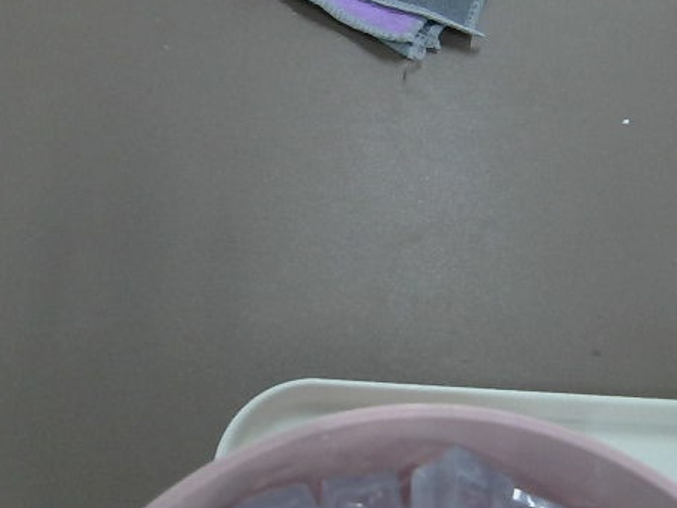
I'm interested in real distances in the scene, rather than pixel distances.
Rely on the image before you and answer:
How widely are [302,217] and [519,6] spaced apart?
17.1 centimetres

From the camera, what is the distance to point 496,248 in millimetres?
304

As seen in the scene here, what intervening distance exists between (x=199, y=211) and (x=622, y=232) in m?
0.189

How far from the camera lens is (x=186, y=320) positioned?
28.2cm

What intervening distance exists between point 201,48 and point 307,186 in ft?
0.306

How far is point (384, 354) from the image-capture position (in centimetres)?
27.9

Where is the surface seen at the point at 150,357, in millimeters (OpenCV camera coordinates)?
(-75, 41, 274)

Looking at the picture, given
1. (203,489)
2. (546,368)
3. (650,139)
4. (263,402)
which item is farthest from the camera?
(650,139)

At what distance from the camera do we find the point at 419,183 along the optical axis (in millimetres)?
317

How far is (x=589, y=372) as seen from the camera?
0.921 feet

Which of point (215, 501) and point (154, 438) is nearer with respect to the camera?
point (215, 501)

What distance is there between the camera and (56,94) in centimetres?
32.7

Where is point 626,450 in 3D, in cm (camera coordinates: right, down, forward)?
(11.2, 7.6, 26.4)

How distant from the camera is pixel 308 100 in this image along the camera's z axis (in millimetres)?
333

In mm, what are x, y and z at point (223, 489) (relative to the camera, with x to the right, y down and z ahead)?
(-29, 59, 171)

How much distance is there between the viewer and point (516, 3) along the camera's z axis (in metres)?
0.369

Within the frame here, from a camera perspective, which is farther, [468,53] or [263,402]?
[468,53]

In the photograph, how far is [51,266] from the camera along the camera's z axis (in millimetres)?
289

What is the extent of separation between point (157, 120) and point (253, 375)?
0.431 feet

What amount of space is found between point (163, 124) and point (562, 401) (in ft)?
0.698

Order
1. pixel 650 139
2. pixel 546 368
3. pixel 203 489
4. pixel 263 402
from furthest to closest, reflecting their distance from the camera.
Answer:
pixel 650 139 > pixel 546 368 > pixel 263 402 > pixel 203 489

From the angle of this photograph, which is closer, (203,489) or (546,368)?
(203,489)

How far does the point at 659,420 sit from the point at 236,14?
0.892 feet
